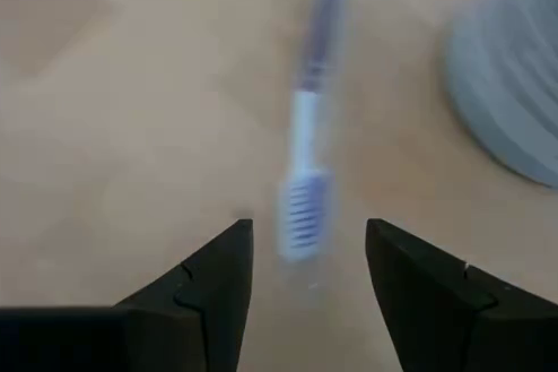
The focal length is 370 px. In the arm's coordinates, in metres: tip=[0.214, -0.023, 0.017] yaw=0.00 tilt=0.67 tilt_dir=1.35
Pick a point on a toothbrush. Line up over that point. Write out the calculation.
Toothbrush: pixel (306, 187)
Going straight down, the gripper lands at: (286, 243)
Offset right in the image ≈ 0.009 m
Offset up in the image ≈ 0.023 m
Image right, in the arm's axes = (cos(yaw), sin(yaw)) = (cos(0.00), sin(0.00)) = (1.000, 0.000)
Image up, in the arm's axes = (-sin(yaw), cos(yaw)) = (0.000, 1.000)
Move = offset right × image right + offset up × image up = 0.009 × (1.000, 0.000) + 0.023 × (0.000, 1.000) = (0.009, 0.023) m
Target = tip + move = (0.214, -0.023) + (0.009, 0.023) = (0.223, 0.000) m
Distance to move = √(0.009² + 0.023²) = 0.025 m
Lined up before moving (within 0.02 m)? 0.025 ≥ 0.02, so no
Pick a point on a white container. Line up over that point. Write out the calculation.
White container: pixel (539, 60)
Going straight down, the gripper lands at: (286, 243)
Offset right in the image ≈ 0.077 m
Offset up in the image ≈ 0.058 m
Image right, in the arm's axes = (cos(yaw), sin(yaw)) = (cos(0.00), sin(0.00)) = (1.000, 0.000)
Image up, in the arm's axes = (-sin(yaw), cos(yaw)) = (0.000, 1.000)
Move = offset right × image right + offset up × image up = 0.077 × (1.000, 0.000) + 0.058 × (0.000, 1.000) = (0.077, 0.058) m
Target = tip + move = (0.214, -0.023) + (0.077, 0.058) = (0.291, 0.035) m
Distance to move = √(0.077² + 0.058²) = 0.096 m
Lined up before moving (within 0.02 m)? 0.096 ≥ 0.02, so no
